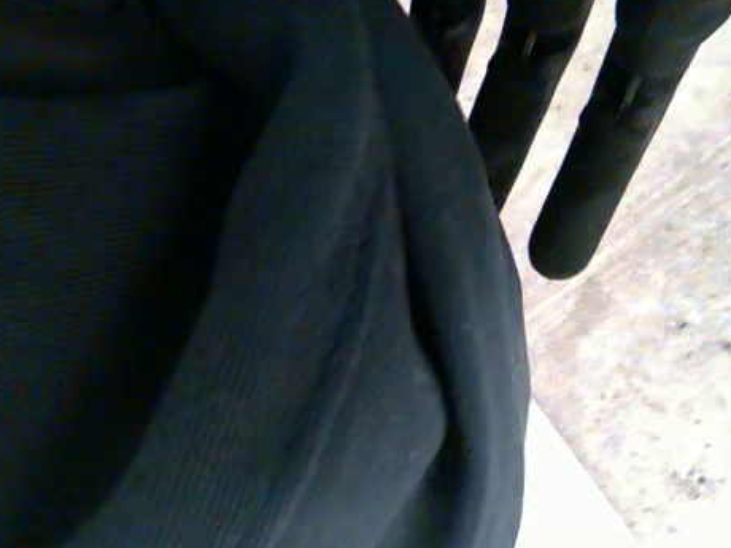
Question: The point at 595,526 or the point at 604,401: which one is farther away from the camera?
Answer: The point at 604,401

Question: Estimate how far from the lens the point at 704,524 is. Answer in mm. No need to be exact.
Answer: 521 mm

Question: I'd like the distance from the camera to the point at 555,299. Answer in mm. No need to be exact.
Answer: 635 mm

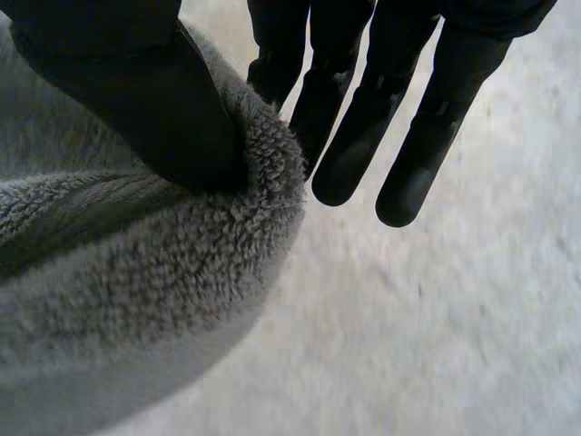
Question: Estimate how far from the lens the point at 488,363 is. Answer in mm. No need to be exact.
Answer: 591 mm

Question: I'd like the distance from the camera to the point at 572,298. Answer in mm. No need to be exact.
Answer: 607 mm

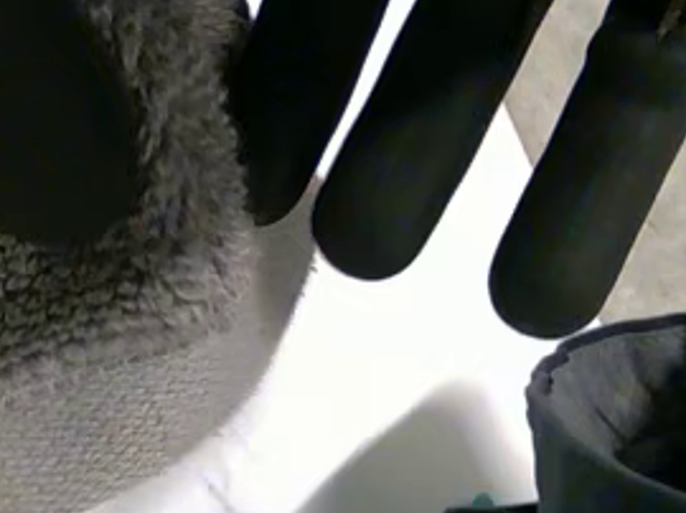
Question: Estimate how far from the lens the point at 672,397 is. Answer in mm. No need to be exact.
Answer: 268 mm

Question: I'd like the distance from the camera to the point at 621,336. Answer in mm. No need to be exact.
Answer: 274 mm

